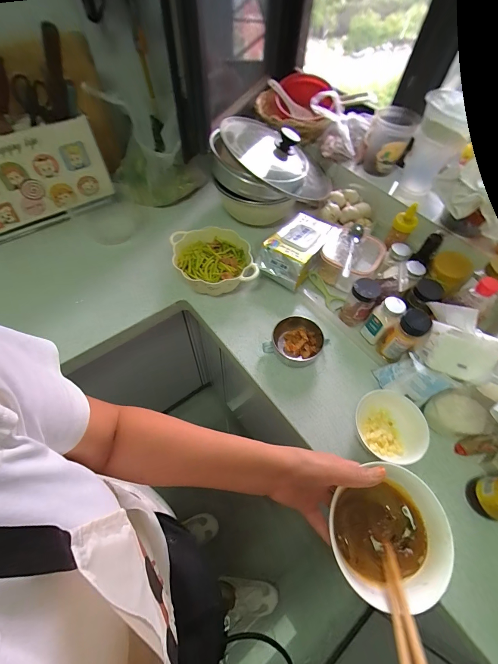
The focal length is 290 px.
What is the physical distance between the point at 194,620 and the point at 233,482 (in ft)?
0.607

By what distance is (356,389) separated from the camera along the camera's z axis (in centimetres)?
61.5

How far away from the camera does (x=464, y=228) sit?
0.730 metres

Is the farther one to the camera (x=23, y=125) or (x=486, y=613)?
(x=23, y=125)

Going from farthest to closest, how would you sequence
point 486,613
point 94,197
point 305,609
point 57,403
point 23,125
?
point 305,609 → point 94,197 → point 23,125 → point 486,613 → point 57,403

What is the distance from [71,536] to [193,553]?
29.3 centimetres

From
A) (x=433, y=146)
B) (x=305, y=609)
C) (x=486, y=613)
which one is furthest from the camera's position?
(x=305, y=609)

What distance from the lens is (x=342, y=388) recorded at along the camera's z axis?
2.028 feet

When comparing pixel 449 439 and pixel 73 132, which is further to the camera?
pixel 73 132

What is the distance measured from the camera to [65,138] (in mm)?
682

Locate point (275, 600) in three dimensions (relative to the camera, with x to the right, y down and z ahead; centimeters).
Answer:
(9.1, 92.4, 100.5)

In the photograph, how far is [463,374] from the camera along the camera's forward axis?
0.492 m

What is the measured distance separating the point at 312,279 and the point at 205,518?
38.16 inches

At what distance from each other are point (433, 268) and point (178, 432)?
0.659 meters

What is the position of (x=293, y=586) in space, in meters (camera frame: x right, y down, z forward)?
(0.164, 0.948, 1.086)

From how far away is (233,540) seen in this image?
1.171m

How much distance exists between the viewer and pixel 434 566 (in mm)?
298

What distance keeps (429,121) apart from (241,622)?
1.543 m

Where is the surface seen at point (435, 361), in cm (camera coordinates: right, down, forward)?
(32.4, 5.0, 50.6)

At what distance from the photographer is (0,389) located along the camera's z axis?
0.184 m

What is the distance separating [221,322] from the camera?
0.702m

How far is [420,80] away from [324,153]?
10.37 inches

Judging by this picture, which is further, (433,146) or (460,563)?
(433,146)
